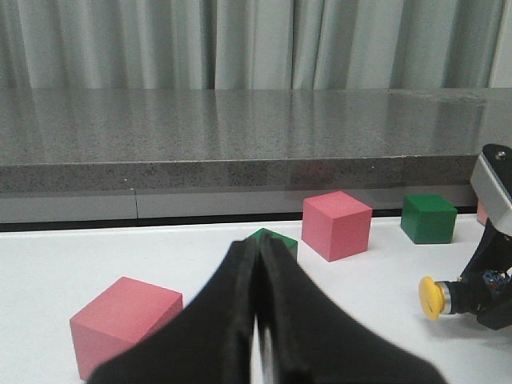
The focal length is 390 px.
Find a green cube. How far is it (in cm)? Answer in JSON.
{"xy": [427, 222], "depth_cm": 49.3}
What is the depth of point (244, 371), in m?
0.061
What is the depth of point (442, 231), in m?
0.500
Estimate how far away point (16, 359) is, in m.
0.332
